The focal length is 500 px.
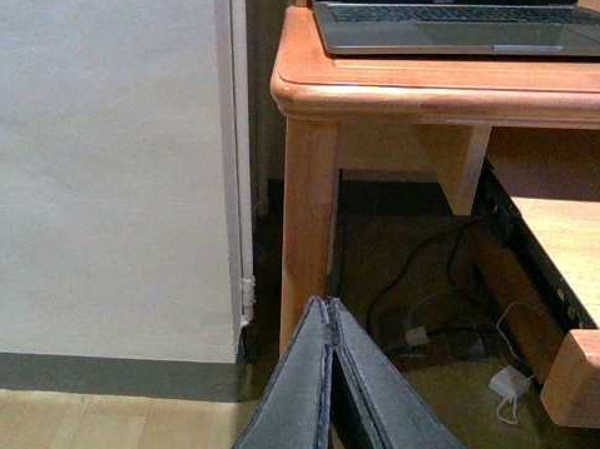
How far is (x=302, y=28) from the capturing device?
48.5cm

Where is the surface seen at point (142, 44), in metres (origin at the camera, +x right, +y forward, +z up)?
(-0.200, 0.617, 0.228)

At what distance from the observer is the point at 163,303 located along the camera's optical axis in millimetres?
852

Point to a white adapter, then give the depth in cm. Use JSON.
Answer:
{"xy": [507, 384], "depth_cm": 101.9}

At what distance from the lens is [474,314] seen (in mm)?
1221

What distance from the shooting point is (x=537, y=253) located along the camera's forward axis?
0.305 m

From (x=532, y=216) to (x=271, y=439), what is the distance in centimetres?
31.6

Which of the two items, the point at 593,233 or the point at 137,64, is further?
the point at 137,64

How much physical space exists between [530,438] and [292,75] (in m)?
0.885

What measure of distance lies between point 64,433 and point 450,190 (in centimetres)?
85.7

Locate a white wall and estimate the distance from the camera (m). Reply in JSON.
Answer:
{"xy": [40, 116], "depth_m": 0.661}

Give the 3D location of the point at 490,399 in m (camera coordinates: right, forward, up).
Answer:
(0.377, 1.013, -0.347)

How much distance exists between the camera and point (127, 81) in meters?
0.641

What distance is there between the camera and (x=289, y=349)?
0.270 feet

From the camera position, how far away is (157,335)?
89.6 cm

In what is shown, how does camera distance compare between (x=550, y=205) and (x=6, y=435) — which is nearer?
(x=550, y=205)

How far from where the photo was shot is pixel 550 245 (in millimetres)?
309

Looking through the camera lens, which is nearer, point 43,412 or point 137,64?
point 137,64

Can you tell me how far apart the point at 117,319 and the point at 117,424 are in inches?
8.59
